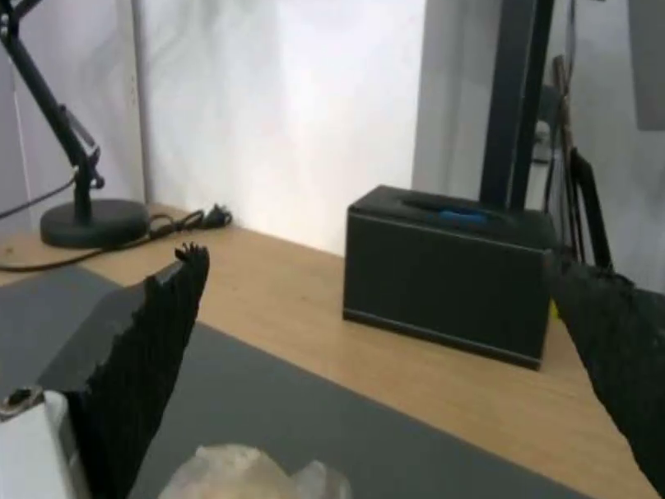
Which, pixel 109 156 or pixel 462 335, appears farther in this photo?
pixel 109 156

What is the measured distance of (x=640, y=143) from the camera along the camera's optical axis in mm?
2151

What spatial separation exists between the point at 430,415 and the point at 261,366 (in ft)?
0.475

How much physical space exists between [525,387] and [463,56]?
438 mm

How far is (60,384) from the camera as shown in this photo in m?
0.073

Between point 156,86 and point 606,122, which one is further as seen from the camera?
point 606,122

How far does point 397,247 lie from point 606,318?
0.959ft

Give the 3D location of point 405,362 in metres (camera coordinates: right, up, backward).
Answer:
(0.067, -0.078, -0.362)

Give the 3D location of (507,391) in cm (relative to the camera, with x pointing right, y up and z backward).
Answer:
(14.8, -9.0, -33.1)

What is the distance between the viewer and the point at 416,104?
519 millimetres

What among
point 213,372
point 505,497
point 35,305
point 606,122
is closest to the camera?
point 505,497

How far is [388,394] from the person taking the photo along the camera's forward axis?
1.057 ft

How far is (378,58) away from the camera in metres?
0.532

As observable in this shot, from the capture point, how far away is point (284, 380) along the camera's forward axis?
33.2 centimetres

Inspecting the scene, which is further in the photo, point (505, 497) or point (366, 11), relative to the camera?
point (366, 11)

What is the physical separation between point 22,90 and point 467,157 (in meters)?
0.940

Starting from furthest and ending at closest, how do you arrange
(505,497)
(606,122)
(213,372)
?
1. (606,122)
2. (213,372)
3. (505,497)

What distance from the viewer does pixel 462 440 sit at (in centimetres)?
27.9

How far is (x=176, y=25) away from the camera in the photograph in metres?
0.699

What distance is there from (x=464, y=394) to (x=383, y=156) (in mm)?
295

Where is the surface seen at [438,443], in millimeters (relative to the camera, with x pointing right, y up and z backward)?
(74, -102, -275)

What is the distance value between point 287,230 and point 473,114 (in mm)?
370

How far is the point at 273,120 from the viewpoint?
0.630 m
